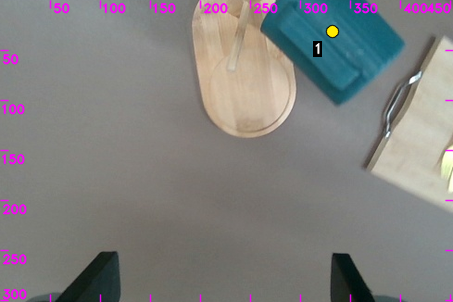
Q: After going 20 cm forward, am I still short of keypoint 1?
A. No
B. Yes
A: A
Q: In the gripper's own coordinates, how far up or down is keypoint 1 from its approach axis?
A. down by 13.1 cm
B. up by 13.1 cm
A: B
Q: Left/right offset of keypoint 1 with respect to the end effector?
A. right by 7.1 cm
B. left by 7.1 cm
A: A
